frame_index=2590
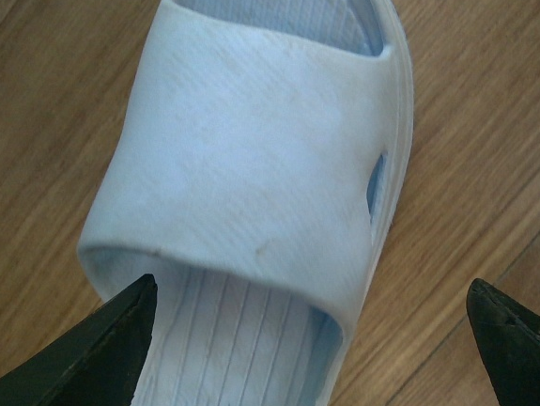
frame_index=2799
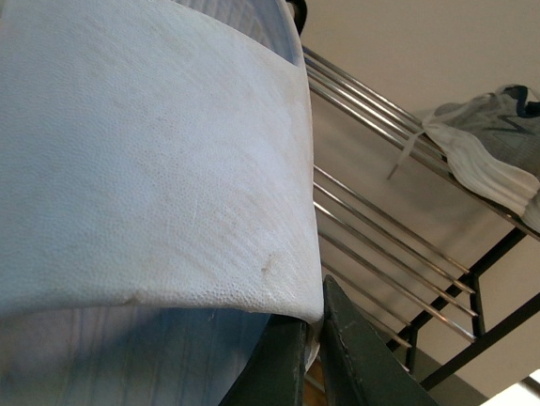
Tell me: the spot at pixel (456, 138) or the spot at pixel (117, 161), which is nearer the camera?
The spot at pixel (117, 161) is in front.

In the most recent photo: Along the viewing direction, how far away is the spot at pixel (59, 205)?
It's roughly 6.2 cm from the lens.

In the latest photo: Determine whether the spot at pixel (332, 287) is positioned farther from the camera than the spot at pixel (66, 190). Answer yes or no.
Yes

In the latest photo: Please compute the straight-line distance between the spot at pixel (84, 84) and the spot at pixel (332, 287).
About 6.6 cm.

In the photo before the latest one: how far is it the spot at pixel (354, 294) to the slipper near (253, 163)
Close to 4.7 cm.

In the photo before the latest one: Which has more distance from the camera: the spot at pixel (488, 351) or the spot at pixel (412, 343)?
Probably the spot at pixel (412, 343).

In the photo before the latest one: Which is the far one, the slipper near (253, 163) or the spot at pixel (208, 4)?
It's the spot at pixel (208, 4).

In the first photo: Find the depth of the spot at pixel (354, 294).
10.6 cm.

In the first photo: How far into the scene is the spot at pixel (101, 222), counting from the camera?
That's 9.6 cm.

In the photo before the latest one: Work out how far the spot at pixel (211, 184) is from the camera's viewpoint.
9.2 cm from the camera.

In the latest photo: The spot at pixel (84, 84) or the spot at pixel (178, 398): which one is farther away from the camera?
Probably the spot at pixel (178, 398).

